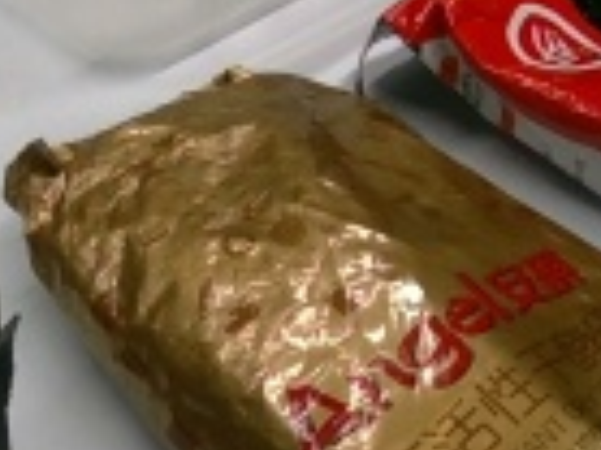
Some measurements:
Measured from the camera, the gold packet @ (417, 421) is 0.142 meters away.
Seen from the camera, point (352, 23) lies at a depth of 0.272 meters.
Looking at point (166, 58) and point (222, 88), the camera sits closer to point (222, 88).
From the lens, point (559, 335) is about 0.154 meters away.
